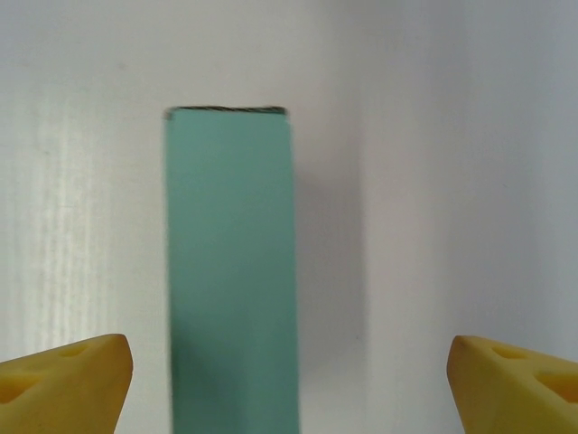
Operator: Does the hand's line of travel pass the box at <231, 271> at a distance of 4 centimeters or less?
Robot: yes
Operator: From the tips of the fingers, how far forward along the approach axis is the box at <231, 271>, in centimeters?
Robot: 1.8 centimeters
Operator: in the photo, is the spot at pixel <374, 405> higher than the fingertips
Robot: no
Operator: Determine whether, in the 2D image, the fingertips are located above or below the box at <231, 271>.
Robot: below
